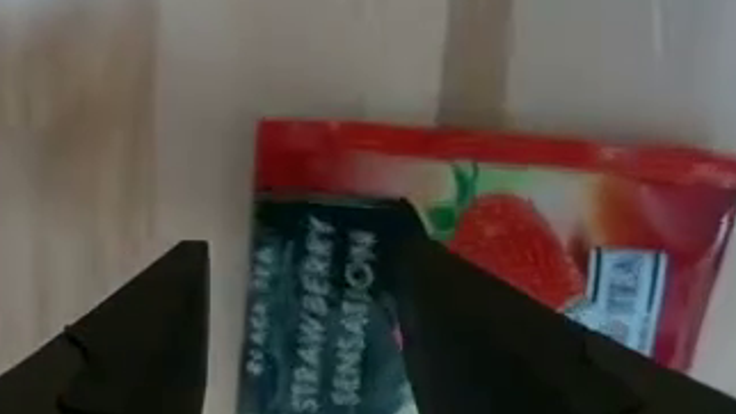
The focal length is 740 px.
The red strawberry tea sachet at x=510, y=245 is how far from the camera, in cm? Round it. 12cm
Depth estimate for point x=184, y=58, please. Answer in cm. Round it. 11cm
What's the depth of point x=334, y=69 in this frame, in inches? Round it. 4in
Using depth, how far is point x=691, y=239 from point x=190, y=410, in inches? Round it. 3in
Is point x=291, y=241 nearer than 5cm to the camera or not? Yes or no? No
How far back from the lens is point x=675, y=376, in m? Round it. 0.07m
